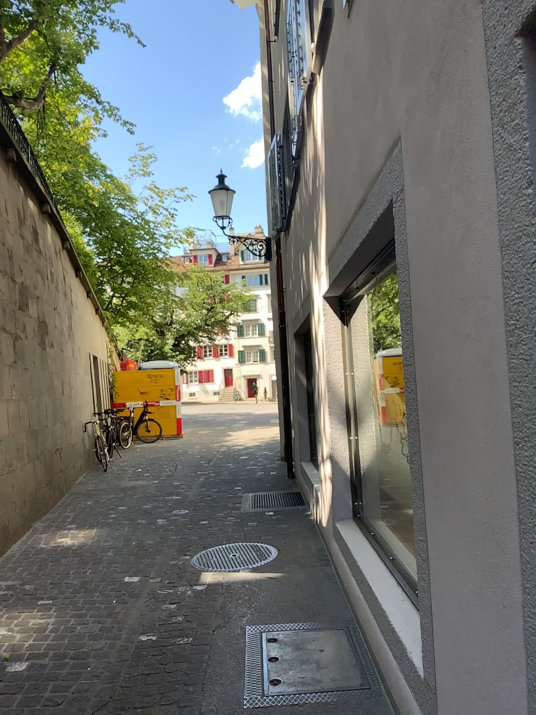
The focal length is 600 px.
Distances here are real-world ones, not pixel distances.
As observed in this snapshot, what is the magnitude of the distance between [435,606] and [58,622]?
280 cm

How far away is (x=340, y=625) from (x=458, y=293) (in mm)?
2551

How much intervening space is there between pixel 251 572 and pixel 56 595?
1.39 meters

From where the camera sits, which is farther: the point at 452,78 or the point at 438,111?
the point at 438,111

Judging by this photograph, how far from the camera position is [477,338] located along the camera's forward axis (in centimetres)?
139

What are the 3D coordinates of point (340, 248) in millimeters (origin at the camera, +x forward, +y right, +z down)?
(3346, 400, -597)

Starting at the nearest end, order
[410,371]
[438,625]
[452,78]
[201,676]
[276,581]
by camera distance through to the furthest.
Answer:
[452,78] < [438,625] < [410,371] < [201,676] < [276,581]

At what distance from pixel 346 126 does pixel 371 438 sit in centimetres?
222

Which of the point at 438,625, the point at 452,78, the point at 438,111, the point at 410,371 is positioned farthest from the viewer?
the point at 410,371

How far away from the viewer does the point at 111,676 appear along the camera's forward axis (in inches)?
121

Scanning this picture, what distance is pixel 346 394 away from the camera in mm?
4992

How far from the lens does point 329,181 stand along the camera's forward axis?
3984 millimetres

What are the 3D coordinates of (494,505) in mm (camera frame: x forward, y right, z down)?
(1323, 497, 332)

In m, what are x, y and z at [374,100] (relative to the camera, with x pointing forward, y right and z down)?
(2.28, 0.40, -0.97)

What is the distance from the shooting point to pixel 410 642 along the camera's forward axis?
2.15 meters

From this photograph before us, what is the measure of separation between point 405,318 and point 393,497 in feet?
5.87

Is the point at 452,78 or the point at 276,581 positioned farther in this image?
the point at 276,581

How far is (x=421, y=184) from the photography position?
5.79 feet

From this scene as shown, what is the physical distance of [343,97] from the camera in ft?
10.0

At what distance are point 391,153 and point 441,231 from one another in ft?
2.02

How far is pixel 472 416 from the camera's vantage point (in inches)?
57.2

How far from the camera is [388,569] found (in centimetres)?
293

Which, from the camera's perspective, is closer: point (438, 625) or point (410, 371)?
point (438, 625)
